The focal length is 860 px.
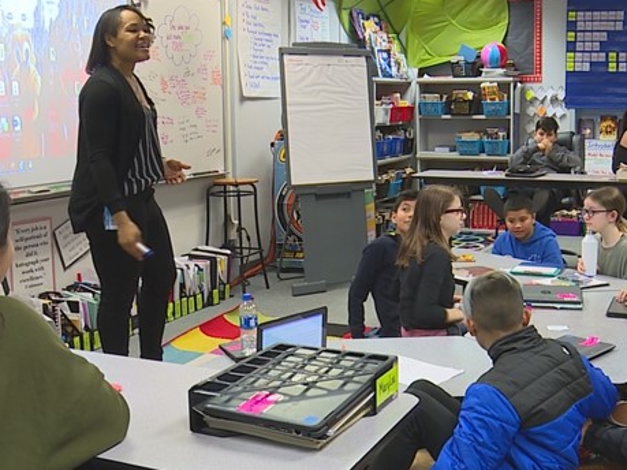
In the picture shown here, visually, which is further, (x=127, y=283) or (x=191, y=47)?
(x=191, y=47)

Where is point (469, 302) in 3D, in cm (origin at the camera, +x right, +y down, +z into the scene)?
(39, 17, 213)

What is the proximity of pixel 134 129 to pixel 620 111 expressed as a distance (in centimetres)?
642

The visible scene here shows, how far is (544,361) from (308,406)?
0.73 metres

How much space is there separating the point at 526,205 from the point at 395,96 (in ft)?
13.9

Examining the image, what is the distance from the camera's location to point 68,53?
14.6 ft

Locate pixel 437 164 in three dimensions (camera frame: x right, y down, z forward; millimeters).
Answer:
(1282, -725, 8808)

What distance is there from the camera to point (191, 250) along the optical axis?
19.2 feet

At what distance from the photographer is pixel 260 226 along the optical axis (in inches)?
261

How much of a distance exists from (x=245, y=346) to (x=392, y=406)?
0.84m

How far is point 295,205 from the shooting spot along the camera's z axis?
21.1 feet

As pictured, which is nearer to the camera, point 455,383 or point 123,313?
point 455,383

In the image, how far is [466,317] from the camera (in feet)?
7.13

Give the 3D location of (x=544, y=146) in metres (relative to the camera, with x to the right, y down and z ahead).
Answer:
(1.79, -0.68, 6.59)

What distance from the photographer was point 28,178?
4.31 meters

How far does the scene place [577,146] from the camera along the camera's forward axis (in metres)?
7.91

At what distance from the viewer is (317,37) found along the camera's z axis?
7173mm

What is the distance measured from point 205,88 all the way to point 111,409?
454 cm

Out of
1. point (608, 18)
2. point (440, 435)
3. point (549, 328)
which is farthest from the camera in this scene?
point (608, 18)

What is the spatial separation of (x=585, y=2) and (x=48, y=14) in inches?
218

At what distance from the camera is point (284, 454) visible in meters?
1.35

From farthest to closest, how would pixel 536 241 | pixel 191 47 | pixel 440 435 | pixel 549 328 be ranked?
pixel 191 47 → pixel 536 241 → pixel 549 328 → pixel 440 435
